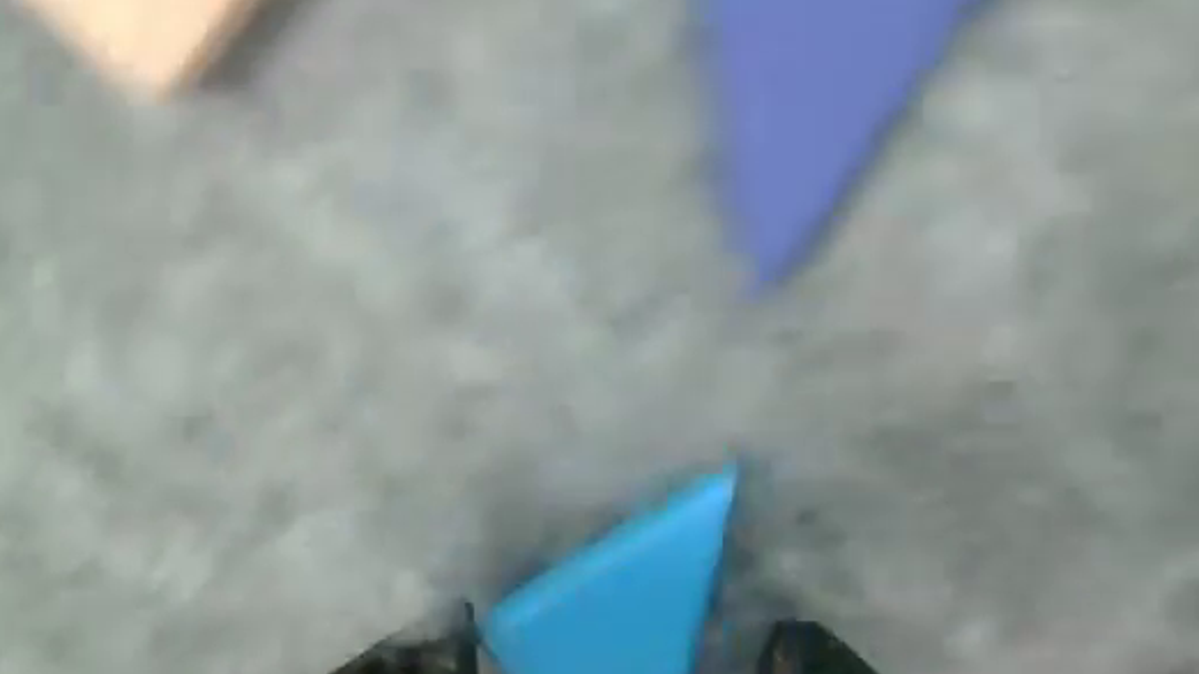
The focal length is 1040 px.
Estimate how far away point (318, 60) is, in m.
0.099
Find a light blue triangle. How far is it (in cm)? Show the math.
Pixel: (613, 633)
Opposite edges: (493, 605), (694, 655)
Span in the image = √((694 − 493)² + (655 − 605)²) = 207 px
Physical span ≈ 2.3 cm
Distance from the camera = focal length × physical span ÷ span in the image = 1040 × 2.3 ÷ 207 = 11.6 cm
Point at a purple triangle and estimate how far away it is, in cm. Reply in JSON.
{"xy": [838, 40], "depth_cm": 9.4}
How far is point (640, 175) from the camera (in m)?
0.104
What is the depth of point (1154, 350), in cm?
11.2
